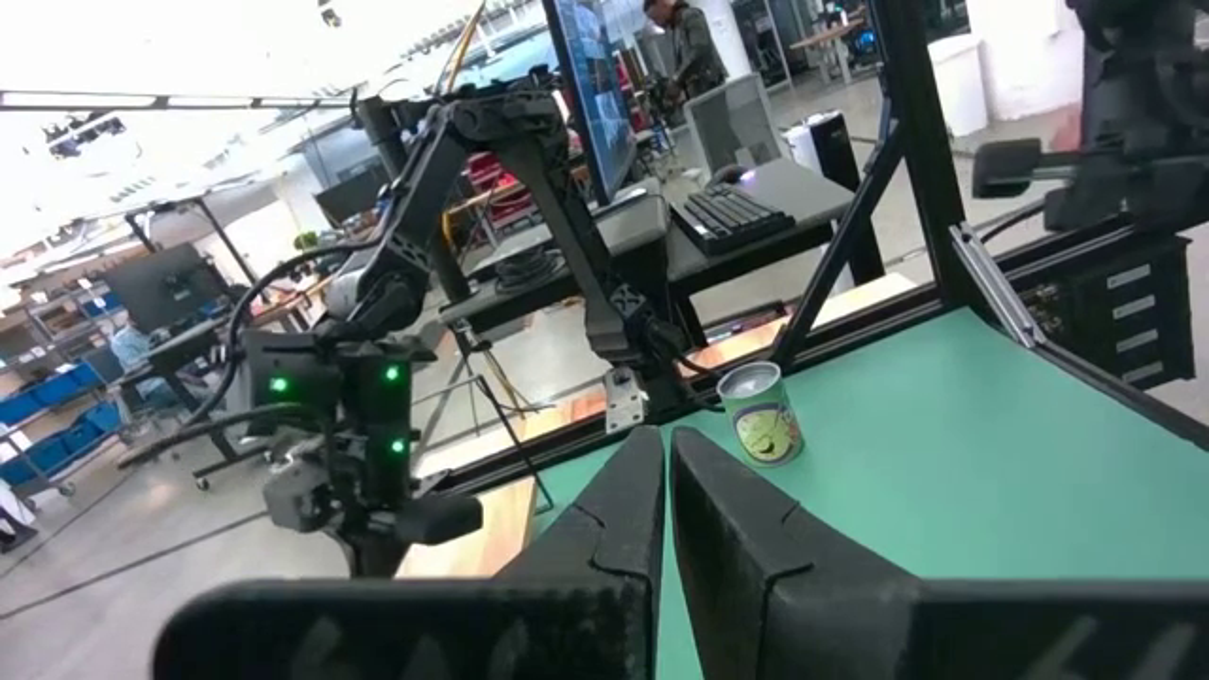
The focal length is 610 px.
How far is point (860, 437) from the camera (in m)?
0.579
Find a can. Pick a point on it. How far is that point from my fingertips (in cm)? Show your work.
Where the fingertips would meet: at (666, 452), depth: about 11.0 cm
Can: at (752, 395), depth: about 57.2 cm
Forward = object depth - fingertip depth = 57.2 - 11.0 = 46.2 cm
Right of the fingertips: about 12.3 cm
Down from the fingertips: about 2.8 cm
Total distance = sqrt(forward^2 + right^2 + down^2) = sqrt(46.2^2 + 12.3^2 + 2.8^2) = 47.9 cm
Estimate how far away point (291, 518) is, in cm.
43.3
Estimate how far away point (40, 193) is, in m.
4.323
